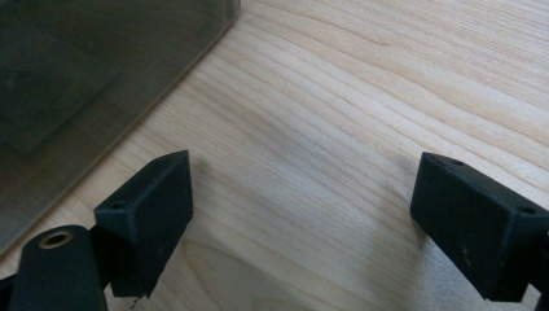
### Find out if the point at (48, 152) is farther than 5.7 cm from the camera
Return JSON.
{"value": true}

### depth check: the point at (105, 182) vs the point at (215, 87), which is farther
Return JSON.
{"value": "point at (215, 87)"}

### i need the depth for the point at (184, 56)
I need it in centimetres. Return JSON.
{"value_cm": 11.0}

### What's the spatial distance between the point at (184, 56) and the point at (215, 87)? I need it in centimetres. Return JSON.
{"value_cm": 2.1}

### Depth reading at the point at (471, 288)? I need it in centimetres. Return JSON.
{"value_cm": 8.9}

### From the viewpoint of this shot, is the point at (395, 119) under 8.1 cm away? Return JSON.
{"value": false}

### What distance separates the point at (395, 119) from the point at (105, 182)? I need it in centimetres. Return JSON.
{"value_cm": 11.8}

